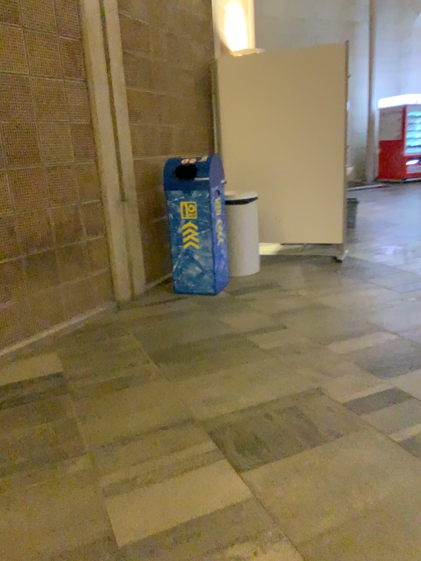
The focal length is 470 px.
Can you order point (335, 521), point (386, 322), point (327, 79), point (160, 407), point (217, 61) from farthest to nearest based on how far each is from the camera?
point (217, 61) > point (327, 79) > point (386, 322) > point (160, 407) > point (335, 521)

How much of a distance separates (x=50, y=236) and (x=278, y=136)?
8.37ft

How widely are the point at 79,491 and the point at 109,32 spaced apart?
2869 mm

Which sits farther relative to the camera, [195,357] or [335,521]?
[195,357]

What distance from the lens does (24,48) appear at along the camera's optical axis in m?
2.65

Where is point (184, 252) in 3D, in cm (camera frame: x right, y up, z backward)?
(-20, 17, -367)

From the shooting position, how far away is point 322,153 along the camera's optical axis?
14.5ft

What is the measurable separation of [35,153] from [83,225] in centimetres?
58

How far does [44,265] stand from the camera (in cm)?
289

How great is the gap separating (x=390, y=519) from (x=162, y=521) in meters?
0.69

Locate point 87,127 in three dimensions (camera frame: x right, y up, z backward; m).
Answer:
(-0.81, 0.98, -3.12)

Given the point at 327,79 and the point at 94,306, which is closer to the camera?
the point at 94,306

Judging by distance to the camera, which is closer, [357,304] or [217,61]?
[357,304]

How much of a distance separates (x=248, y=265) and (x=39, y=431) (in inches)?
99.2

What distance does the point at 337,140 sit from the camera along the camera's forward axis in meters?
4.35

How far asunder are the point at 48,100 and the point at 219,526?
2.49 metres

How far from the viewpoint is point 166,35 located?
392 cm

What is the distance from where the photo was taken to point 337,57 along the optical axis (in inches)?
164

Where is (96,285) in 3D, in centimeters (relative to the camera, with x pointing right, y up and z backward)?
(-80, -7, -330)

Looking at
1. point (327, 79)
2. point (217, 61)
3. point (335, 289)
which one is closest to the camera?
point (335, 289)

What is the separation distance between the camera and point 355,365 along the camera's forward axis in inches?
92.7

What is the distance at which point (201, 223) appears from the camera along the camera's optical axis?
142 inches

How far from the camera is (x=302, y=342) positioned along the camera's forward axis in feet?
8.82
